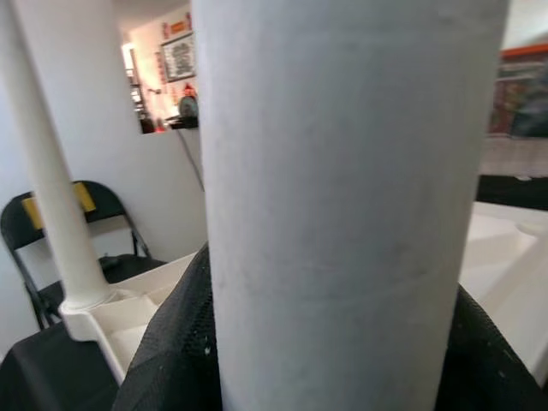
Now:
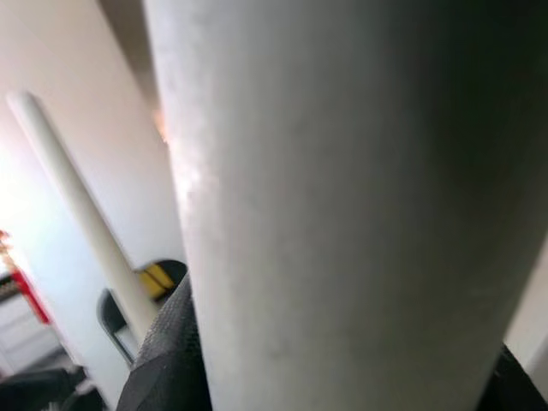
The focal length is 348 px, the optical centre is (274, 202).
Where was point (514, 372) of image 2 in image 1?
on the gripper
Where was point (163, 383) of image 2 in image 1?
on the gripper
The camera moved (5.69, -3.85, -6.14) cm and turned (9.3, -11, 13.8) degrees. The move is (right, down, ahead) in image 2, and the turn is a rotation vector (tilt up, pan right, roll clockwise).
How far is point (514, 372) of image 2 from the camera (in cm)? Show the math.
Same point in image 1: it moves with the camera, so can't triangulate
Depth: about 6.6 cm
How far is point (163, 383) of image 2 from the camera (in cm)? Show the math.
Same point in image 1: it moves with the camera, so can't triangulate
Depth: about 6.0 cm
